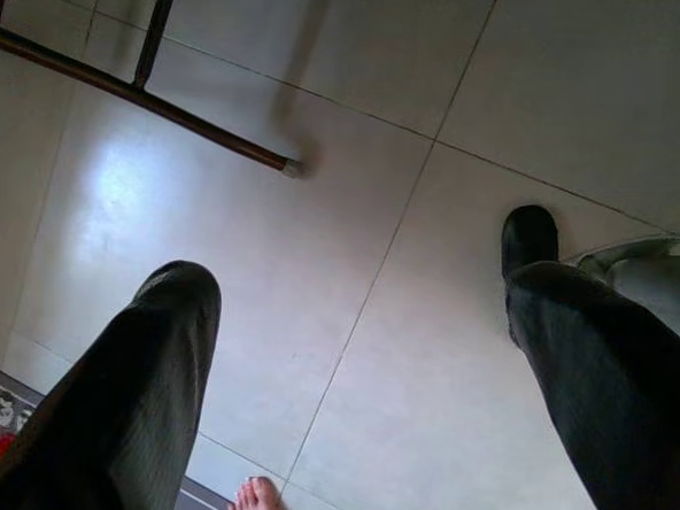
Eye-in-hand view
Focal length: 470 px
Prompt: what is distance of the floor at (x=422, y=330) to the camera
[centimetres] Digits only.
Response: 67.1

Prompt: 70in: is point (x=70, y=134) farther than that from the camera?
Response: No.

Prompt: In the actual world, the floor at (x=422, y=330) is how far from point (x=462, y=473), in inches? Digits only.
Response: 8.9

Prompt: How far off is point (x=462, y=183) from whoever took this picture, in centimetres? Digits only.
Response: 63.3

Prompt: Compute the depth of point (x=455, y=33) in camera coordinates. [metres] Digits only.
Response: 0.611

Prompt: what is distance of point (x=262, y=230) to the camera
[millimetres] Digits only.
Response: 699

